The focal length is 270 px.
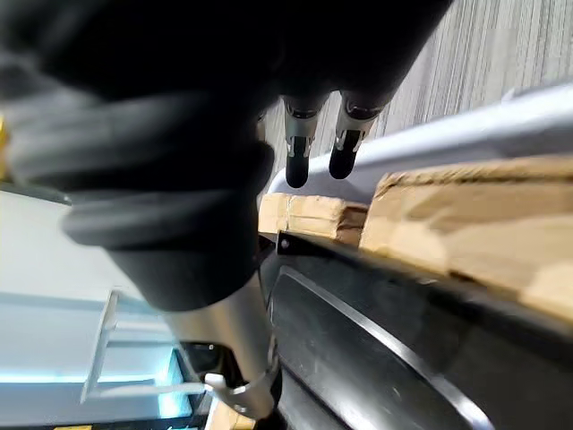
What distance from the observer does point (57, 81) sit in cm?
4.1

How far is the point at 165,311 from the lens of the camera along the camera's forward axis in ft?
0.219

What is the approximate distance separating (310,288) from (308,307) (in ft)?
0.042

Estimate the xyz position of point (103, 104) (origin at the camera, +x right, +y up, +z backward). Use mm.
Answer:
(-28, 19, -43)

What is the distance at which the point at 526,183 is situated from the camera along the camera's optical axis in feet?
0.424

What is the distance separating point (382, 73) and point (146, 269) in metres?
0.076

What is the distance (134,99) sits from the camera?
0.043 m

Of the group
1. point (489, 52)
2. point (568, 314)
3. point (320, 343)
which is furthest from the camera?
point (489, 52)

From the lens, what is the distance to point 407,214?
0.181m

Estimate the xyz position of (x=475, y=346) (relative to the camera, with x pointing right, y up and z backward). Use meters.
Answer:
(0.083, -0.051, -0.114)

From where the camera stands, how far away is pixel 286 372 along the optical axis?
0.157m

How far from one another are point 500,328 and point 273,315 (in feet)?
0.409

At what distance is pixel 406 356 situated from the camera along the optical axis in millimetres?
129

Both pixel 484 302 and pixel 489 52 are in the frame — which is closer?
pixel 484 302

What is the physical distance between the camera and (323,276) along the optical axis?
178mm

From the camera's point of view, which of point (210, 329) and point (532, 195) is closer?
point (210, 329)

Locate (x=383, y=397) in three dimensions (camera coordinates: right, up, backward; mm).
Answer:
(50, -83, -130)

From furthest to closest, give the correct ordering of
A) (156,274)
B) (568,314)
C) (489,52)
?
(489,52) → (568,314) → (156,274)

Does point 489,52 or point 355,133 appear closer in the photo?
point 355,133

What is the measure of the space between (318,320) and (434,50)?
2.902 ft

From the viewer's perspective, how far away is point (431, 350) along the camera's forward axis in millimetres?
124
